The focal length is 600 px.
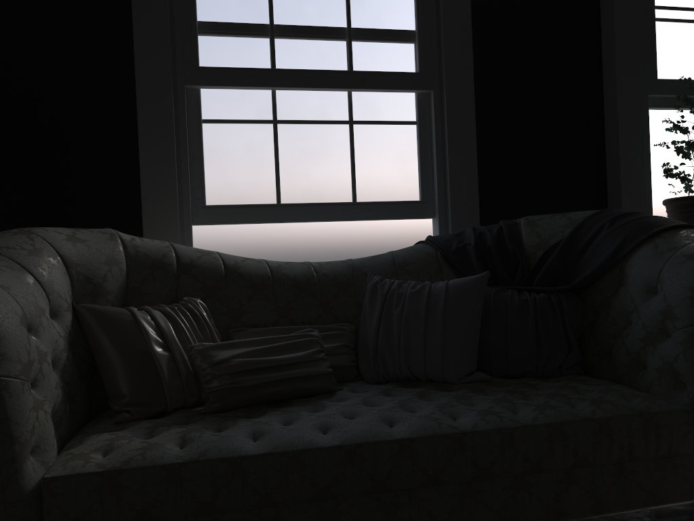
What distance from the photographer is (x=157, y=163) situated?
3.06 metres

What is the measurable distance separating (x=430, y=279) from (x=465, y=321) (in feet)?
1.36

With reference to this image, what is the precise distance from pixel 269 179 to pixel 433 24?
1.29 metres

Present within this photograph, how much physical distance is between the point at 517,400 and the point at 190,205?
76.0 inches

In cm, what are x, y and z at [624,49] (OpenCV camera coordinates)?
(168, -135, 364)

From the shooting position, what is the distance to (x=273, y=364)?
2139 mm

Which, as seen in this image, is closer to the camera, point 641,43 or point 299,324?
point 299,324

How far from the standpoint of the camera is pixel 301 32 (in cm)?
327

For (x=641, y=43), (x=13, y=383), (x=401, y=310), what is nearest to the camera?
(x=13, y=383)

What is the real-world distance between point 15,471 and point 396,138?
8.40 ft

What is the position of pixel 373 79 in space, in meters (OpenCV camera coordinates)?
(0.14, -1.07, 3.33)

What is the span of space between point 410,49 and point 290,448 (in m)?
2.50

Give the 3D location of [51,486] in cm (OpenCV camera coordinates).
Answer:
(-77, 56, 157)

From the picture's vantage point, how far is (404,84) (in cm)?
337

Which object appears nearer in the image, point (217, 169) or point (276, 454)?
point (276, 454)

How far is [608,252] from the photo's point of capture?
2447mm

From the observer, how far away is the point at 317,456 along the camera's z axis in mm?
1712

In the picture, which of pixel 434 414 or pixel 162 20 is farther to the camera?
pixel 162 20

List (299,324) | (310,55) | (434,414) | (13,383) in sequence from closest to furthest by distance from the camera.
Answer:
1. (13,383)
2. (434,414)
3. (299,324)
4. (310,55)

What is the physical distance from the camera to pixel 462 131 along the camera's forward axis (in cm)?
342

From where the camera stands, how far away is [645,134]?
3.71 meters

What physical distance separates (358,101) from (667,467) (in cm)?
237

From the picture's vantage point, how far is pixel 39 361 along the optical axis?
5.75 ft
